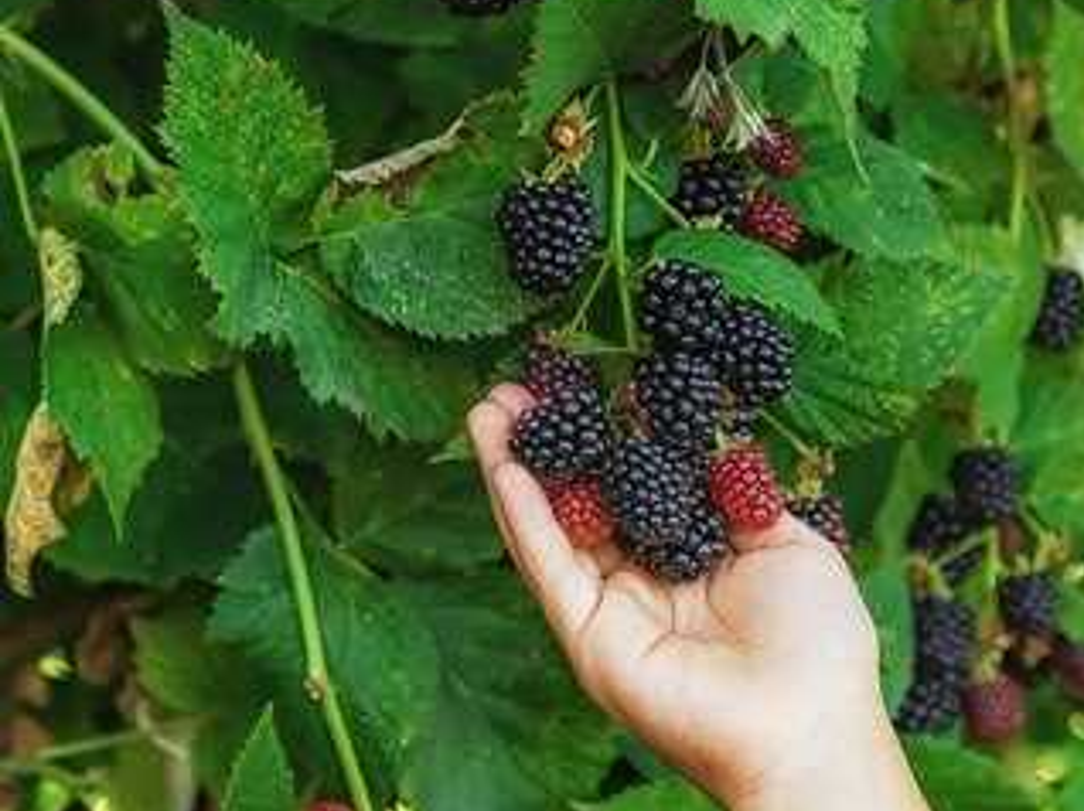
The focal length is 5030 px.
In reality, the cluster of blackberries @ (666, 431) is 6.5 cm wide.
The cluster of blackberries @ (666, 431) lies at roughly 114.9 cm from the camera.
